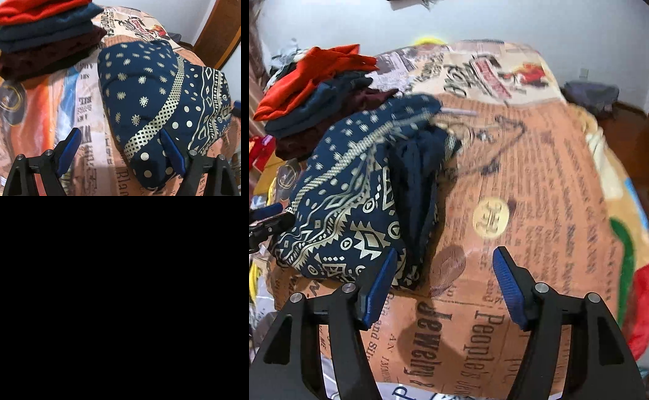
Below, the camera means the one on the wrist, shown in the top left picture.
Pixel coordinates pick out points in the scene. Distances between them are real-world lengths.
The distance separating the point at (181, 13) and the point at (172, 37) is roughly 53.9 cm.
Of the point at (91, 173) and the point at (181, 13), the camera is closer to the point at (91, 173).
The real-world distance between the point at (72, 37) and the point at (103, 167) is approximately 23.3 cm.
